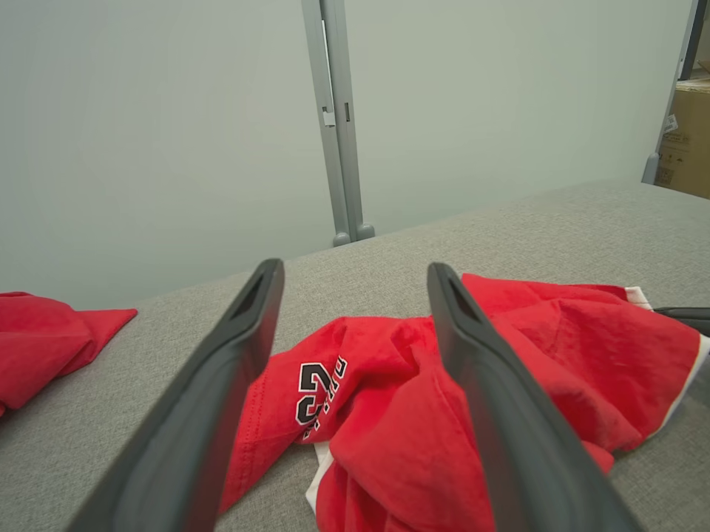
[request] Need depth of the point at (26, 482) from the camera. Use inches. Round it. Say it as you would aloud.
[reply] eight inches
[request] What's the camera depth reading for the point at (571, 49)? Use inches. Round it. Say it as you would aloud.
[reply] thirty inches
[request] How far does the point at (294, 97) sit from the point at (378, 213)? Use inches. Round it. Say it as you would aloud.
[reply] twelve inches
[request] 40 inches: is the point at (255, 28) farther than that from the camera? Reply YES or NO.
[reply] NO
[request] Please determine whether the point at (381, 69) is closer to the camera than the point at (378, 213). Reply YES or NO.
[reply] YES
